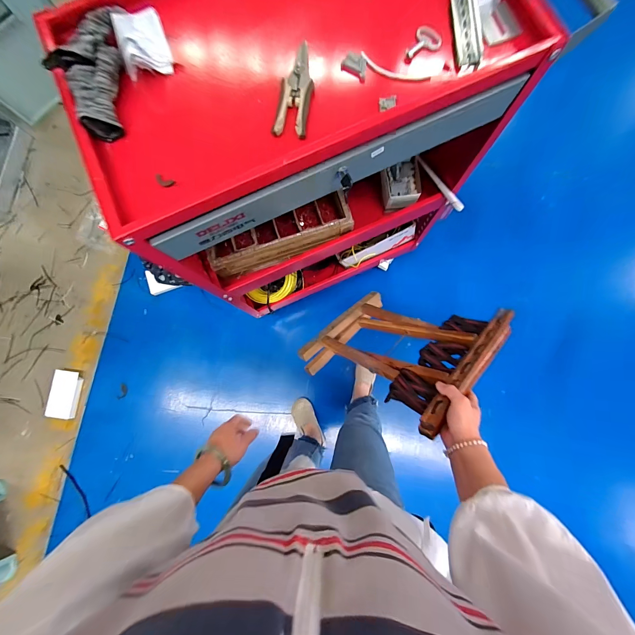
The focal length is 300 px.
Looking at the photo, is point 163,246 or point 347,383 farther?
point 347,383

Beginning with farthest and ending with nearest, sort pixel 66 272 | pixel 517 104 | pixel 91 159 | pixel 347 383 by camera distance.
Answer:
pixel 66 272 → pixel 347 383 → pixel 517 104 → pixel 91 159

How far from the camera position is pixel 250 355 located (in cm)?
129.2

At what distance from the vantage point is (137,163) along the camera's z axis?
46.9 cm

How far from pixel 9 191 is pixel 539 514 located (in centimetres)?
220.3

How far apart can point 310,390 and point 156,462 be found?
2.275 feet

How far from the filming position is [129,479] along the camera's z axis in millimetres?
1227

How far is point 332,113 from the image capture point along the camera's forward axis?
472mm

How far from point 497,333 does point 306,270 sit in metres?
0.77

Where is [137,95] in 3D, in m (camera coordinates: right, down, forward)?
(-0.290, -0.357, 0.485)

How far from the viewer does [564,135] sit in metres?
1.35

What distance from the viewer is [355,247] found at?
3.710 feet

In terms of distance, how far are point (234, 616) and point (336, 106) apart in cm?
59.0

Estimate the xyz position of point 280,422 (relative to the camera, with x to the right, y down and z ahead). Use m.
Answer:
(-0.154, 0.433, 1.249)

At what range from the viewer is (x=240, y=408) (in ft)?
4.10

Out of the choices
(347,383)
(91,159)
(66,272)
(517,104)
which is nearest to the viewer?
(91,159)

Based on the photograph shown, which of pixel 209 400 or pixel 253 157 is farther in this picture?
pixel 209 400

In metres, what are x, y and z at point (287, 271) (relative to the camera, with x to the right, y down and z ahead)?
(-0.093, -0.145, 0.944)

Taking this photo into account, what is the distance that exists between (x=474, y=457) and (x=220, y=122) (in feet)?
2.06

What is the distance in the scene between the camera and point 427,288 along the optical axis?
1.33m

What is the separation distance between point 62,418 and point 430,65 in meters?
1.63

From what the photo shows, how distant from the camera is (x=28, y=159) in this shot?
1459 millimetres
